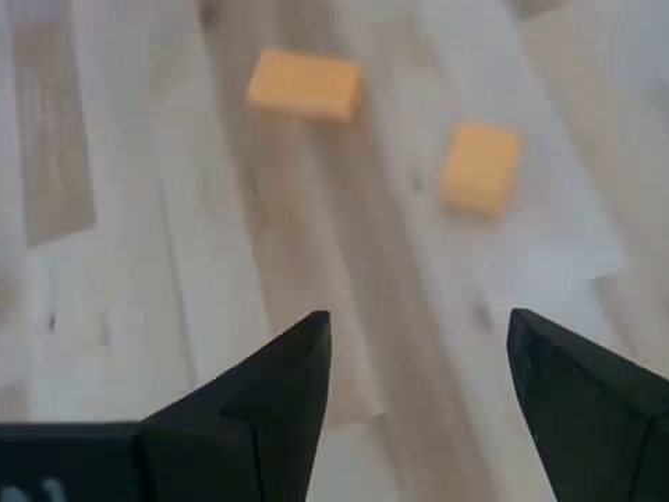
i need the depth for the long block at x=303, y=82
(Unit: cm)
Roughly 24.5 cm.
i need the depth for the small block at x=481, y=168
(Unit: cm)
Roughly 19.9 cm.
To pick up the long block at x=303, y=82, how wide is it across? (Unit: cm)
Roughly 3.6 cm.
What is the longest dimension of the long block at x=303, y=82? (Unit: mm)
Roughly 62 mm.
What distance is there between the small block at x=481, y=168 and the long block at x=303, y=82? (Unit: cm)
Roughly 11.2 cm.
